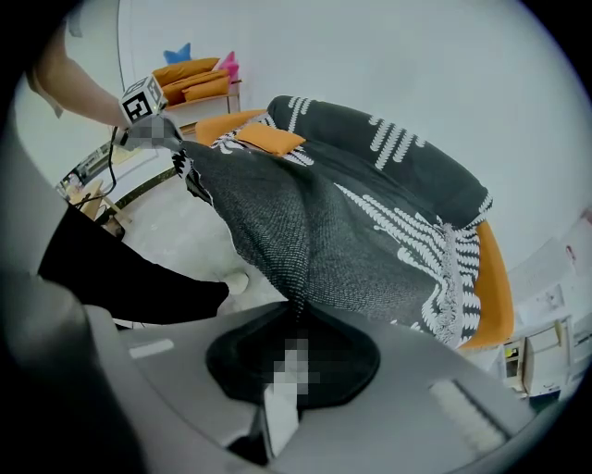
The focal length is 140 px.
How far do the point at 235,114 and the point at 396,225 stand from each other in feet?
3.753

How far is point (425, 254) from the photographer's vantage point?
360mm

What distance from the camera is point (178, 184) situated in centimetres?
105.9

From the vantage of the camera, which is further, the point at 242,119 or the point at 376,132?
the point at 242,119

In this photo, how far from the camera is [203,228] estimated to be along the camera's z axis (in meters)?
0.812

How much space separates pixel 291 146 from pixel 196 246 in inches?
30.66

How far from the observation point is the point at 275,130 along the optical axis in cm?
63.0

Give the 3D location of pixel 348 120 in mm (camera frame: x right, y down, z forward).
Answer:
(274, -636, 631)

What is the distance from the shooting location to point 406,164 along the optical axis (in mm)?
553

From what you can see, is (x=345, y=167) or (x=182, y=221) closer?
(x=345, y=167)

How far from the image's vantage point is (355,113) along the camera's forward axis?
0.601 metres

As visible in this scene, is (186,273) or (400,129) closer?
(400,129)

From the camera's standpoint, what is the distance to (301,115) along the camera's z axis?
2.528 feet

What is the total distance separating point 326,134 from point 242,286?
3.181ft

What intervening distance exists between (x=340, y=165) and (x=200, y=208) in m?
0.996

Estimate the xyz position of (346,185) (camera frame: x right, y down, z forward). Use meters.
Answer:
(0.193, -0.200, 0.538)

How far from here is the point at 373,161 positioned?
2.145 feet

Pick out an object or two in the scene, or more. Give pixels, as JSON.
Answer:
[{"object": "blanket", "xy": [296, 231]}]
